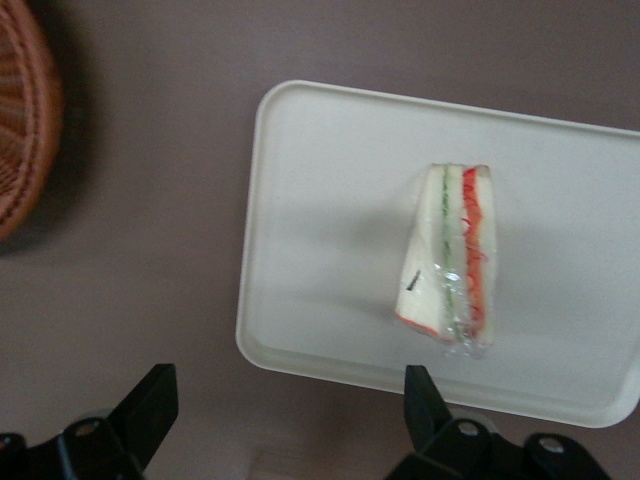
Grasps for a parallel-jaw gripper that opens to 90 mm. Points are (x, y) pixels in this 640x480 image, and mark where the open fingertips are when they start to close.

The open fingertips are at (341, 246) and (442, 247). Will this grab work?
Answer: No

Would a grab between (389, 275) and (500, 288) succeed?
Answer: Yes

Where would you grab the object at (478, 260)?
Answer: [[398, 246], [500, 262]]

